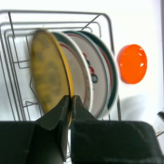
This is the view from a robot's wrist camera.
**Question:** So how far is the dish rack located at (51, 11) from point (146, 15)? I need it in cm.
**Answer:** ~39.7 cm

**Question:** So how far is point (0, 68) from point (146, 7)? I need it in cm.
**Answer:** ~57.5 cm

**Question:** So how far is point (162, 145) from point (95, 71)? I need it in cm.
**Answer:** ~63.7 cm

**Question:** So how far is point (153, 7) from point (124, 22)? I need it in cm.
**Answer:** ~18.3 cm

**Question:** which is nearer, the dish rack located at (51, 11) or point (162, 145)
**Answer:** The dish rack located at (51, 11)

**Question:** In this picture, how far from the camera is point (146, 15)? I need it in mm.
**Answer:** ~547 mm

